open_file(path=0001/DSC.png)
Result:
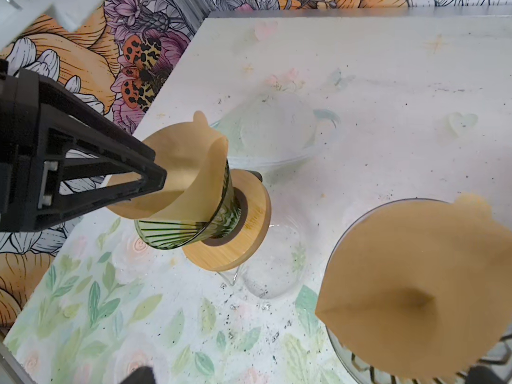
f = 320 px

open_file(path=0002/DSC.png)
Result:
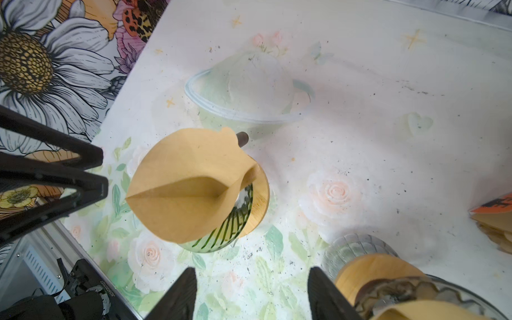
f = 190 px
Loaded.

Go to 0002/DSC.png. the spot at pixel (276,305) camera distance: 12 inches
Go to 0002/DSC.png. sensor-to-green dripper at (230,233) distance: 6 inches
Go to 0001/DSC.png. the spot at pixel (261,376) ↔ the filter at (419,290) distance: 9 inches
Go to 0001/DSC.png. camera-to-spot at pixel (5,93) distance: 8 inches
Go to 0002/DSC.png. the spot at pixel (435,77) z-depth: 12 inches
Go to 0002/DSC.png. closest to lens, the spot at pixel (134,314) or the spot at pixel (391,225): The spot at pixel (391,225)
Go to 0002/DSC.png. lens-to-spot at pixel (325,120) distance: 13 inches
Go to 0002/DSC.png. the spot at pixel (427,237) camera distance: 11 inches
